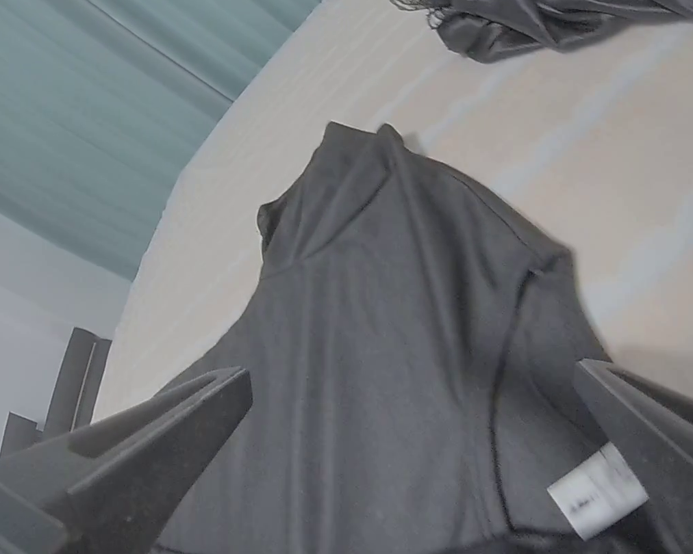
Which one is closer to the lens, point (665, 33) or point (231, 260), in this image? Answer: Point (665, 33).
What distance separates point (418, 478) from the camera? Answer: Around 14.7cm.
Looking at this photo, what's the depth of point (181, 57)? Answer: Around 127.3cm.
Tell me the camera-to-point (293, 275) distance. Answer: Around 28.4cm.
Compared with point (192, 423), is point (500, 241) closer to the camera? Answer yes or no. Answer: No.
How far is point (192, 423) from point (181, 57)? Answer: Around 166.6cm.
